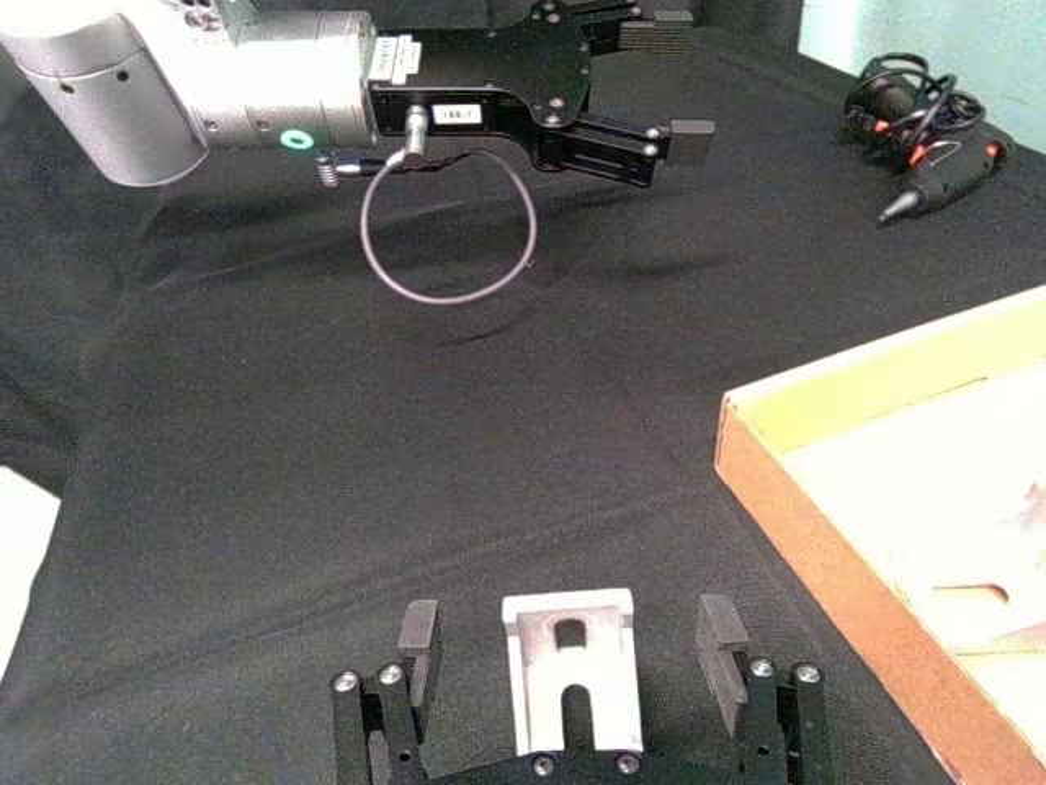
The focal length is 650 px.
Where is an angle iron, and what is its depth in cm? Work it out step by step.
Pixel: (567, 668)
Edge pixels: (509, 678), (637, 669)
Size in pixels = √((637 − 509)² + (678 − 669)²) = 128 px
Real size ≈ 3.5 cm
Depth = focal length × real size ÷ size in pixels = 650 × 3.5 ÷ 128 = 17.8 cm
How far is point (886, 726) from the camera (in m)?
0.183
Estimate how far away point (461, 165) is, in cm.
48.3
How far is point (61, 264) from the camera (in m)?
0.811
